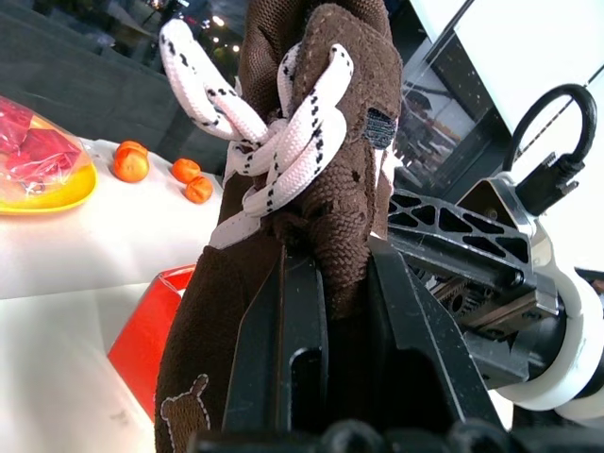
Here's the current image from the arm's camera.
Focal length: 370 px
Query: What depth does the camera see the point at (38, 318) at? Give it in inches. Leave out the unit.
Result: 10.3
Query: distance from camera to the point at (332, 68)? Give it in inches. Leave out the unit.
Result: 3.1
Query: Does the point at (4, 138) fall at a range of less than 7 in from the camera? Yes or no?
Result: No.
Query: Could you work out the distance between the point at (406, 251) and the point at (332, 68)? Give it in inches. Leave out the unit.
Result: 2.1
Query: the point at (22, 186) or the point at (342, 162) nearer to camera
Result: point at (342, 162)
